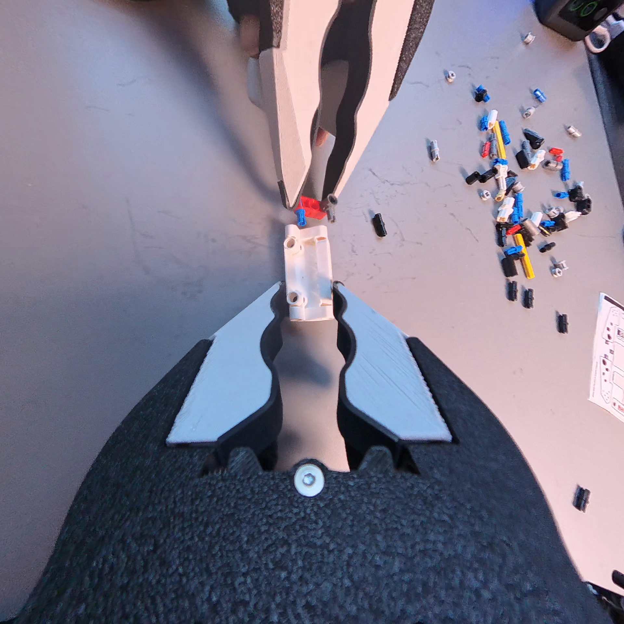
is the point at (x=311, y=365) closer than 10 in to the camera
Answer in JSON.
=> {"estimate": true}
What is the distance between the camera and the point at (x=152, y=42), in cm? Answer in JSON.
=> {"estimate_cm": 15.9}
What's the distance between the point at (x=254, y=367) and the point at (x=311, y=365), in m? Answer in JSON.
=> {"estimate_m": 0.073}
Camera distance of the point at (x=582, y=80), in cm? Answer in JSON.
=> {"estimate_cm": 31.6}
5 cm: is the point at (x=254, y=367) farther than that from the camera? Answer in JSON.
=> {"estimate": true}
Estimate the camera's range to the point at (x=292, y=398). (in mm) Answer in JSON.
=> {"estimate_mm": 145}
